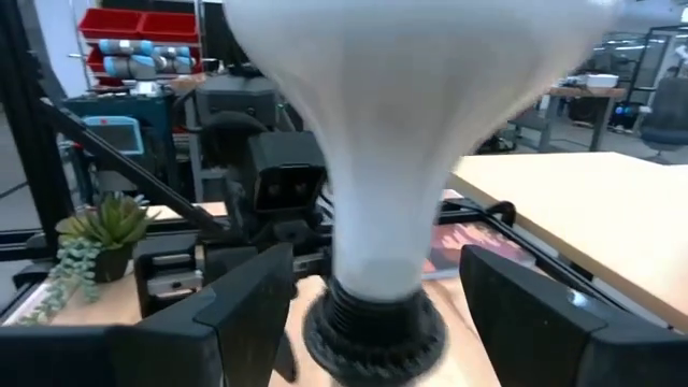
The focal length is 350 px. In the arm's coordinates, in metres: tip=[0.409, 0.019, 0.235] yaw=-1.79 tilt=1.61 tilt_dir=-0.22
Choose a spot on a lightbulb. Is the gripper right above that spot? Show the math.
Lightbulb: at (403, 140)
Going straight down, the gripper lands at: (379, 336)
Offset right in the image ≈ 0.005 m
Offset up in the image ≈ -0.009 m (measured in the arm's xy plane; from this camera angle, the point appears above the landing spot)
Image right, in the arm's axes = (cos(yaw), sin(yaw)) = (cos(-1.79), sin(-1.79)) = (-0.217, -0.976)
Image up, in the arm's axes = (-sin(yaw), cos(yaw)) = (0.976, -0.217)
Move = offset right × image right + offset up × image up = 0.005 × (-0.217, -0.976) + (-0.009) × (0.976, -0.217) = (-0.010, -0.003) m
New position = tip + move = (0.409, 0.019) + (-0.010, -0.003) = (0.399, 0.016) m
Distance to move = √((-0.010)² + (-0.003)²) = 0.010 m
Lined up (within 0.02 m)? 0.010 < 0.02, so yes
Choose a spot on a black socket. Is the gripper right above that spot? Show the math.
Black socket: at (374, 329)
Going straight down, the gripper lands at: (379, 336)
Offset right in the image ≈ -0.001 m
Offset up in the image ≈ 0.004 m
Image right, in the arm's axes = (cos(yaw), sin(yaw)) = (cos(-1.79), sin(-1.79)) = (-0.217, -0.976)
Image up, in the arm's axes = (-sin(yaw), cos(yaw)) = (0.976, -0.217)
Move = offset right × image right + offset up × image up = -0.001 × (-0.217, -0.976) + 0.004 × (0.976, -0.217) = (0.004, 0.000) m
New position = tip + move = (0.409, 0.019) + (0.004, 0.000) = (0.413, 0.019) m
Distance to move = √(0.004² + 0.000²) = 0.004 m
Lined up (within 0.02 m)? 0.004 < 0.02, so yes
